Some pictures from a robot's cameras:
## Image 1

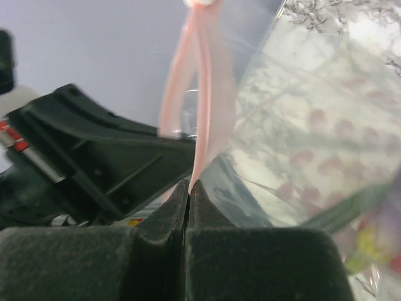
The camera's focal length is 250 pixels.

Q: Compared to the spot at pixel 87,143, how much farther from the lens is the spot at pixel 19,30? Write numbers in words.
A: twenty-three centimetres
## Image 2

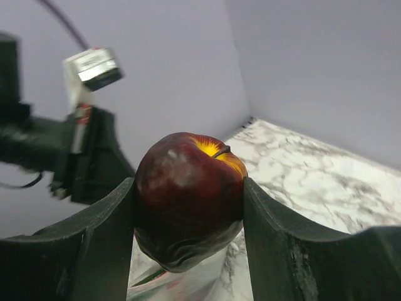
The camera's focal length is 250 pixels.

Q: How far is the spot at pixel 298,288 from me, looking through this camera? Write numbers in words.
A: seven centimetres
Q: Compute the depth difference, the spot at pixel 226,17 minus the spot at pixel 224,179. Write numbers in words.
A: fifty-nine centimetres
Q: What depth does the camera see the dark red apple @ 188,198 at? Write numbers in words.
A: twelve centimetres
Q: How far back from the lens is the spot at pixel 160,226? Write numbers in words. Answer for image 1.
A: eight centimetres
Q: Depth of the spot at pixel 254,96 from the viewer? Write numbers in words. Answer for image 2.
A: eighty-three centimetres
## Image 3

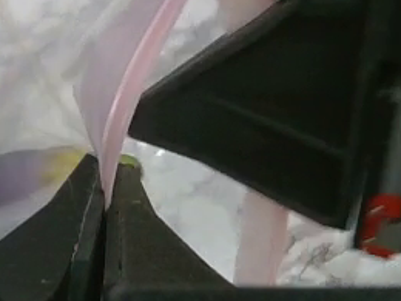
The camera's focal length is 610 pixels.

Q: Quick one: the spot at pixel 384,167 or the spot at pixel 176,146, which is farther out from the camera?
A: the spot at pixel 176,146
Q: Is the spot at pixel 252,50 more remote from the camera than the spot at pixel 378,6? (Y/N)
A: Y
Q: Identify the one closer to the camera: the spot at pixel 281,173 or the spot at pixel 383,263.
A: the spot at pixel 281,173
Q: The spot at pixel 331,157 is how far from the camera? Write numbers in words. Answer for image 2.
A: sixty-two centimetres
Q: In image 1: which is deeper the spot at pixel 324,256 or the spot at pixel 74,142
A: the spot at pixel 74,142
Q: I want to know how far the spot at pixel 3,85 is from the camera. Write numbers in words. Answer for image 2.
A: twenty-two centimetres
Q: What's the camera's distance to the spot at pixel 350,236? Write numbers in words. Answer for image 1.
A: thirty-seven centimetres
